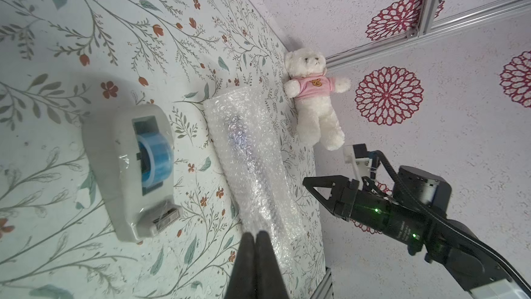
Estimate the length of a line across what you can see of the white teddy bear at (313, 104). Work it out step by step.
Physical size ≈ 27.8 cm
Edge pixels: (310, 146), (319, 53)
Size in pixels = sqrt((319 - 310)^2 + (146 - 53)^2) = 93 px
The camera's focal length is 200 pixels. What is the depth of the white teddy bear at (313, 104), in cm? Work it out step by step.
Depth = focal length * physical size / size in pixels = 200 * 27.8 / 93 = 59.8 cm
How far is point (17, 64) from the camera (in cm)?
14.9
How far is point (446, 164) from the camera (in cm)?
63.5
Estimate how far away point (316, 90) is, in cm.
62.9
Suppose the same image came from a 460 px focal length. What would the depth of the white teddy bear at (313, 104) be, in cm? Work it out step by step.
Depth = focal length * physical size / size in pixels = 460 * 27.8 / 93 = 137.5 cm
